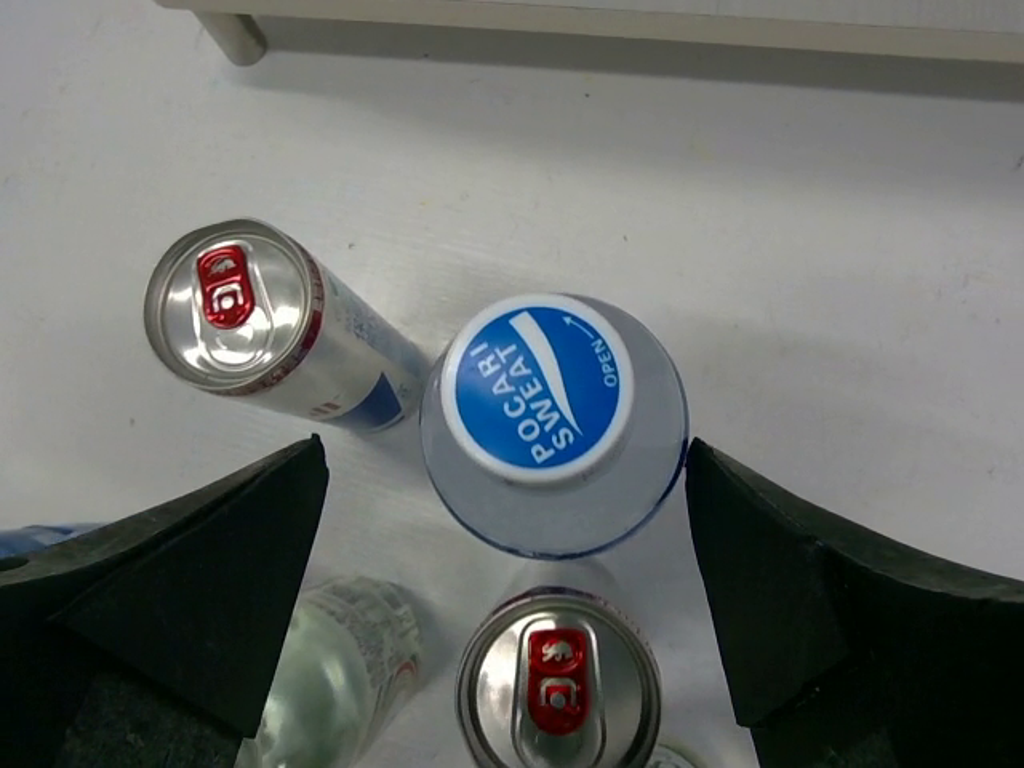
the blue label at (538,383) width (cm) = 2.4
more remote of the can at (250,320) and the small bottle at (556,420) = can
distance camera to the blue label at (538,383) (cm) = 9.2
